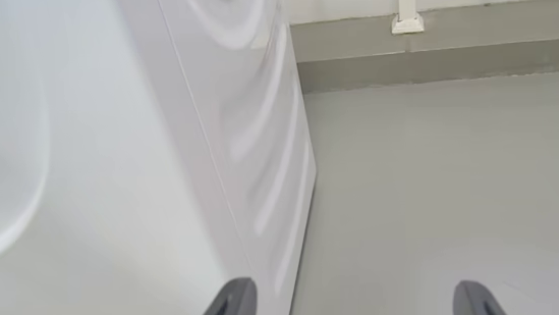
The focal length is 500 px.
Q1. Please tell me the depth of the point at (x=395, y=4) as seen from the camera. [metres] Roughly is fine.
A1. 1.11 metres

Q2. Need to know the nearer one: the point at (x=347, y=108) or the point at (x=226, y=46).
A2. the point at (x=226, y=46)

Q3. Estimate, in the real 3D scene, the distance from the point at (x=41, y=195) to the point at (x=347, y=108). [metres] Roughly is fine.
A3. 0.66 metres

Q4. What's the camera's distance to the point at (x=57, y=37)? [metres] Roughly is fine.
A4. 0.32 metres

